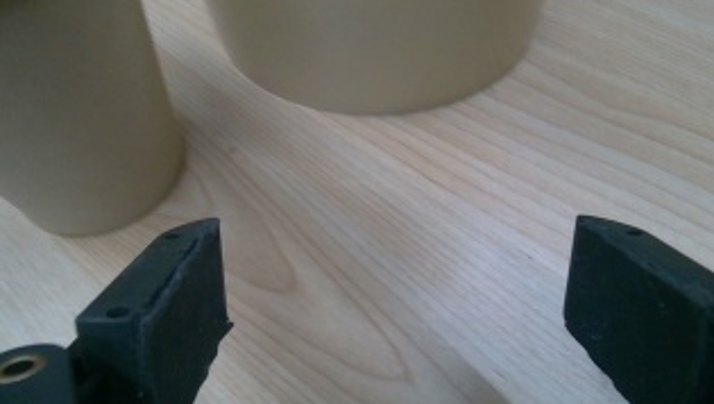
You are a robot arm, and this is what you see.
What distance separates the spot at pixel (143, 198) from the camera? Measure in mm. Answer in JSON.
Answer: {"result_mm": 147}
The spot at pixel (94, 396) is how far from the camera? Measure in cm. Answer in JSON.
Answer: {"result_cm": 5.8}
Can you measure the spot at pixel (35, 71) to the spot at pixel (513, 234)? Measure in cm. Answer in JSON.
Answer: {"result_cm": 12.6}
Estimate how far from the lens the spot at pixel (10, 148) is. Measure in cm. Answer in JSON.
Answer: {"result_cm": 11.2}
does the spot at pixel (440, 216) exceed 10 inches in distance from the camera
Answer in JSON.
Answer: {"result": false}
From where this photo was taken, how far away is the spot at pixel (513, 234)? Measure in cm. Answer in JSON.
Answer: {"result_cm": 14.5}
